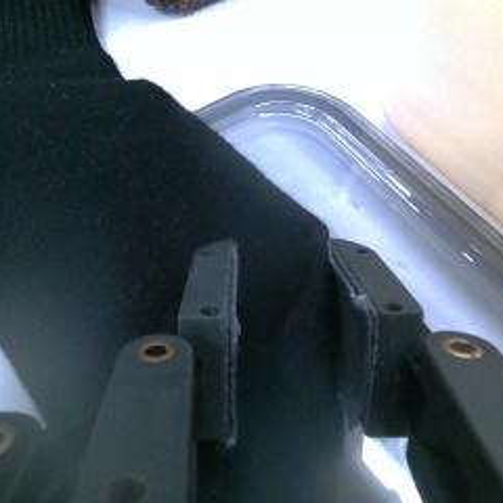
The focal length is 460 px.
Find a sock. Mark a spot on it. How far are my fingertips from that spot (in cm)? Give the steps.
Where the fingertips would meet: at (276, 277), depth ≈ 11.2 cm
Sock: at (66, 183), depth ≈ 11.2 cm
Ahead = object depth - fingertip depth = 11.2 - 11.2 = 0.0 cm
Right of the fingertips ≈ -5.2 cm
Down from the fingertips ≈ -2.3 cm
Total distance = √(ahead² + right² + down²) = √(0.0² + (-5.2)² + (-2.3)²) = 5.7 cm
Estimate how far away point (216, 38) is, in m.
0.17
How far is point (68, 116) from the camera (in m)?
0.12
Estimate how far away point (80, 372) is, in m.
0.09
